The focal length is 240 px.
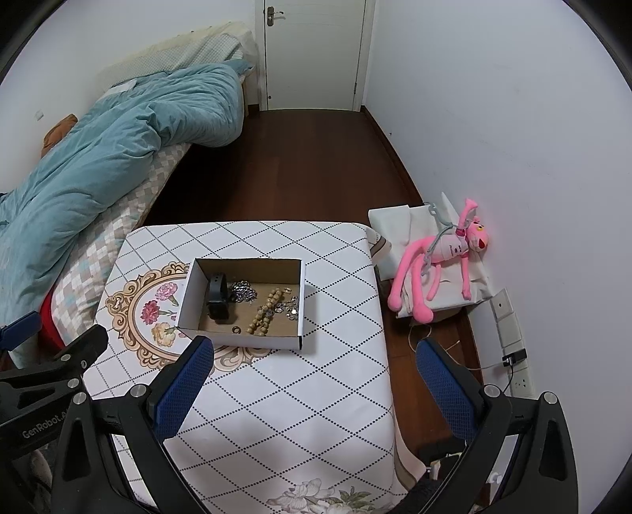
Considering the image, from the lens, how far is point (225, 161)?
54.03 inches

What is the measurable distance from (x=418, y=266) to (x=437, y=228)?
21.7cm

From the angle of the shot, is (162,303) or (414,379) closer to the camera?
(162,303)

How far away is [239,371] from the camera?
335 millimetres

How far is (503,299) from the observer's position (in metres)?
0.58

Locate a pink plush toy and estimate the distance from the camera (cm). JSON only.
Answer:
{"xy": [439, 257], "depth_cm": 73.6}

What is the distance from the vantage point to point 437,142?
874 millimetres

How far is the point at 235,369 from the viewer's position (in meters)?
0.34

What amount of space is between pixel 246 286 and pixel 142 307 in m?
0.22

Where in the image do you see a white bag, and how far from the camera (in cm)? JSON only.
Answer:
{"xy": [399, 222], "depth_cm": 83.4}

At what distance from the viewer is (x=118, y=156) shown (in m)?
0.43

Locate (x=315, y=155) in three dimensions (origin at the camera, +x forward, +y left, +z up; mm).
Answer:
(1431, -11, 721)

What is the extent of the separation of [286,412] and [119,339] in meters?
0.34

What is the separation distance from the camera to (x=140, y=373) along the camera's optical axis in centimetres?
31.0

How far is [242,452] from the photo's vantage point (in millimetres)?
265

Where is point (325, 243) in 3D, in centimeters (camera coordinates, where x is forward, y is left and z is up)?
(47.3, -2.2, 4.9)

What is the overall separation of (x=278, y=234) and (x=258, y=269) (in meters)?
0.12

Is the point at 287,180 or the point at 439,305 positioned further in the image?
the point at 287,180

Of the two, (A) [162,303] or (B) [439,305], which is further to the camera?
(B) [439,305]
